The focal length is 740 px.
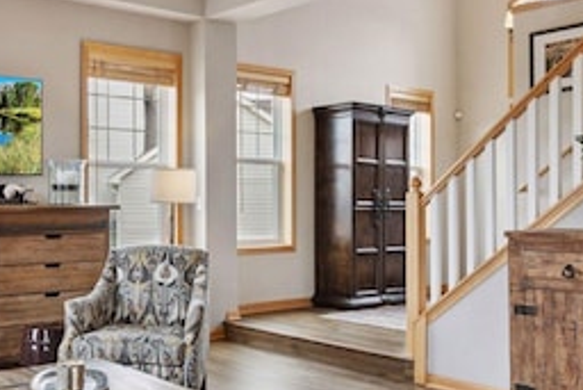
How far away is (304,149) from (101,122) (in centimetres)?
219

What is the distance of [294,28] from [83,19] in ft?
7.56

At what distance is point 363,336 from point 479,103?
3.77 metres

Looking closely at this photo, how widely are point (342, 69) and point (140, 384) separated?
5256mm

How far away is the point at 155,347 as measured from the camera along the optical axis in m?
3.67

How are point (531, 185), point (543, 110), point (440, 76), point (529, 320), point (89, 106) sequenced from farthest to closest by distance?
point (440, 76)
point (543, 110)
point (89, 106)
point (531, 185)
point (529, 320)

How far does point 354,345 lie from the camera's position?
5288 mm

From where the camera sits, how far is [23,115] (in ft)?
16.4

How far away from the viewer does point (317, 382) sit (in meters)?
4.80

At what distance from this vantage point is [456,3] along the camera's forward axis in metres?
8.67

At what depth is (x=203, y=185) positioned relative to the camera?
597 cm

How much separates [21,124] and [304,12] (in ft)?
10.5

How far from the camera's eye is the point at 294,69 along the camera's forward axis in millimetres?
7092

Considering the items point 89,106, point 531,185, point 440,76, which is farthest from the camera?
point 440,76

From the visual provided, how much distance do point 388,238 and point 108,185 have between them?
9.52ft

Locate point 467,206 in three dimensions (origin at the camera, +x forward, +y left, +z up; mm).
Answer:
(4815, -1032, -73)

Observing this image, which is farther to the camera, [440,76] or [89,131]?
[440,76]

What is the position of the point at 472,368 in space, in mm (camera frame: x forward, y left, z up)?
(4625, -1020, -1018)

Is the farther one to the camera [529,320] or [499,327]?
[499,327]

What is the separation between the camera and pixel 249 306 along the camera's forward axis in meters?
6.63

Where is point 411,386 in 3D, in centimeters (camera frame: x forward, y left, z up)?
(477, -70, -118)

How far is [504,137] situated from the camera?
4.65 metres

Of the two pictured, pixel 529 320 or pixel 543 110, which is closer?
pixel 529 320
